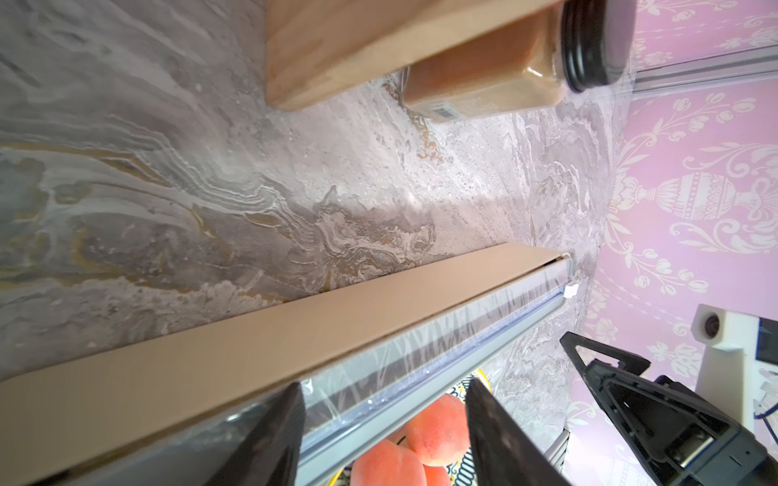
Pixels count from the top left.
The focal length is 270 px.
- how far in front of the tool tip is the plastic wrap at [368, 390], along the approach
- 13 mm
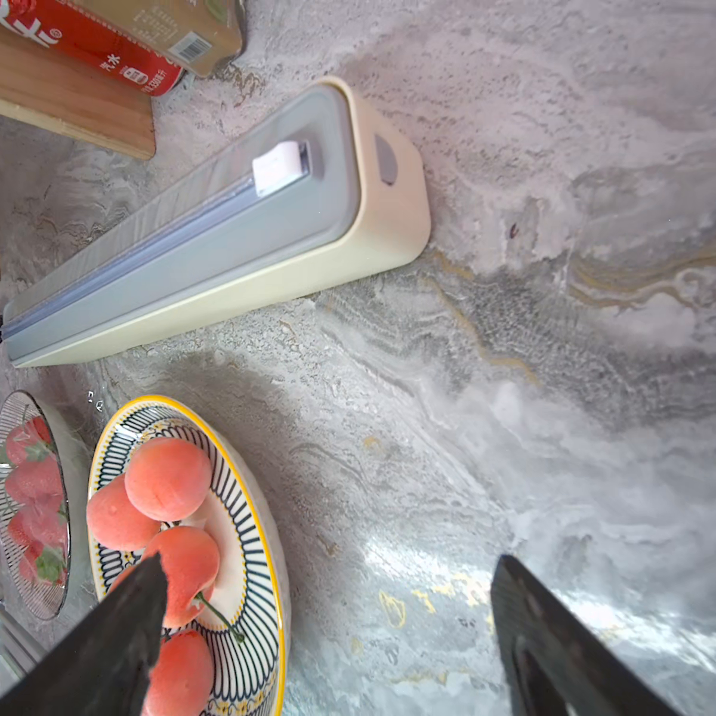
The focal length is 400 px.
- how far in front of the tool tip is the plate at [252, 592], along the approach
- 94 mm
